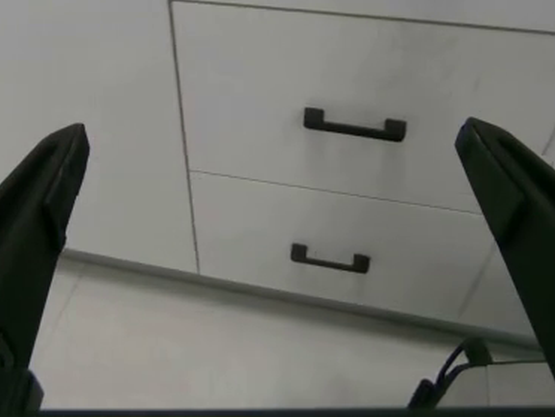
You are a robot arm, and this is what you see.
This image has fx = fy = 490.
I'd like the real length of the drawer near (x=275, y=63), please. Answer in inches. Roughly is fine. It's 14 inches long.
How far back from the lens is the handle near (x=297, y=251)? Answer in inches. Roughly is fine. About 24 inches.
